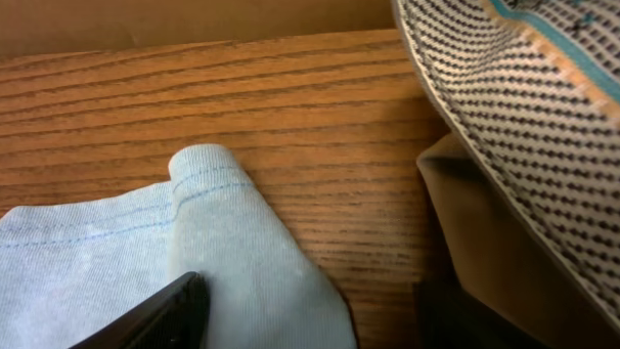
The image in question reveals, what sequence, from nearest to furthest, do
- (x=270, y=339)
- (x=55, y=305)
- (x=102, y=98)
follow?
(x=270, y=339) < (x=55, y=305) < (x=102, y=98)

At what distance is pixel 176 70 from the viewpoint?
0.152 meters

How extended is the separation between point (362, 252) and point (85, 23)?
171mm

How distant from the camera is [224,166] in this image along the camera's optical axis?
112 millimetres

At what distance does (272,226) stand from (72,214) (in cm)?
8.3

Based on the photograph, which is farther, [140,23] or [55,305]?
[140,23]

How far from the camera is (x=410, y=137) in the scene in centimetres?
12.2

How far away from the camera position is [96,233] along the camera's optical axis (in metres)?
0.124

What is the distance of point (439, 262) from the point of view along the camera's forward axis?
10.3cm

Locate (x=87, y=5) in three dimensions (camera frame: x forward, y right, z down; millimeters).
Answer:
(152, -103, -79)

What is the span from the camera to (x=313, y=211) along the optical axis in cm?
11.6

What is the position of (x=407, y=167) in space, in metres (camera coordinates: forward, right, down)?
(0.117, 0.035, -0.003)

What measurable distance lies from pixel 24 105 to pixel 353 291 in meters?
0.173

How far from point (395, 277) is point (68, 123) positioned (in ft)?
0.504

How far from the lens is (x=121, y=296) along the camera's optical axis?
113 millimetres

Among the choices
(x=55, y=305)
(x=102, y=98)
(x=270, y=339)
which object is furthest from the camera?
(x=102, y=98)

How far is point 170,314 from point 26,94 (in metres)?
0.154

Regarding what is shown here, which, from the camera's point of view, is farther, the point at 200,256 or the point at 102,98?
the point at 102,98

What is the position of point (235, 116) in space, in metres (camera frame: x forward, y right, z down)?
(0.137, -0.031, -0.024)

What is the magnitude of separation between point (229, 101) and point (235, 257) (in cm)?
6.9

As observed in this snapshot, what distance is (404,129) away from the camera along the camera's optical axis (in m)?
0.123

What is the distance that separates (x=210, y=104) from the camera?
0.463 ft

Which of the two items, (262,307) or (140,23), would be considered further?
(140,23)
